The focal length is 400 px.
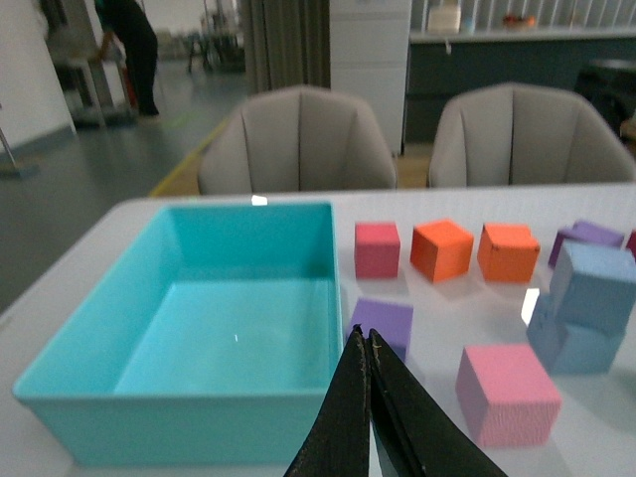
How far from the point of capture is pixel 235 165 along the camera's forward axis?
1002 millimetres

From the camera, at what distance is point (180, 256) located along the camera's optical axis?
1.923ft

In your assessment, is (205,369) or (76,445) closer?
(76,445)

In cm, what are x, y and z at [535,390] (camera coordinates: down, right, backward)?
(11.6, 17.3, -31.3)

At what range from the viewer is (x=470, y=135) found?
3.295 feet

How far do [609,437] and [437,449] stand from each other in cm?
39.4

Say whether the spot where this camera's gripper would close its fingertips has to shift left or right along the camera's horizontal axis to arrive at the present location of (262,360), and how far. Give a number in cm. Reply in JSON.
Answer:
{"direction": "left", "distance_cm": 7.0}

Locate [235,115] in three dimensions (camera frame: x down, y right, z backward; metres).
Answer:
(-0.331, -0.214, -1.020)

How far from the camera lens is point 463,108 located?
3.317ft

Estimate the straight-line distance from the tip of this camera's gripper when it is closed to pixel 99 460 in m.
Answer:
0.333

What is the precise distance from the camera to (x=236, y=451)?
1.034ft

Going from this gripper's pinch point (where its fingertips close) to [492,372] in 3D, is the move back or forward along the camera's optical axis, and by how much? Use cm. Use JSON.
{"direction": "forward", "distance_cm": 22.9}

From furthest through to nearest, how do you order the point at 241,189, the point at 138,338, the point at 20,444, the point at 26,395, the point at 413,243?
the point at 241,189, the point at 413,243, the point at 138,338, the point at 20,444, the point at 26,395

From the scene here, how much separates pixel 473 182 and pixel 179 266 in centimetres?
77.4

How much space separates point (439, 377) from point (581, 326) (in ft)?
0.471

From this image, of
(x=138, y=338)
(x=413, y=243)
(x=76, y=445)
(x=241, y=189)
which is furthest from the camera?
(x=241, y=189)

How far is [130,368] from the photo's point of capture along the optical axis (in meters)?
0.433

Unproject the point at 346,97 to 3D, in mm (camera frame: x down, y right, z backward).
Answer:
(-378, 73, -1022)

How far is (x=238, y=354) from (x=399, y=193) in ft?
1.717

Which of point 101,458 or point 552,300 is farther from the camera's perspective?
point 552,300

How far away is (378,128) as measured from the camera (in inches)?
39.50

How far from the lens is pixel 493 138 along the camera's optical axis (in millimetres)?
1003

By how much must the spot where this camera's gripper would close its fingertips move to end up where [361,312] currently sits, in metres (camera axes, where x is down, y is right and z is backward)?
(0.047, 0.034, -0.295)

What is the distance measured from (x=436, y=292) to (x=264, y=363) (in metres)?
0.248

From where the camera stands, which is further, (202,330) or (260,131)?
(260,131)

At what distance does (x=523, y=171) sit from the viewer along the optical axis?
1011 millimetres

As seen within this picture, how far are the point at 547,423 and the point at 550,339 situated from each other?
10.9 centimetres
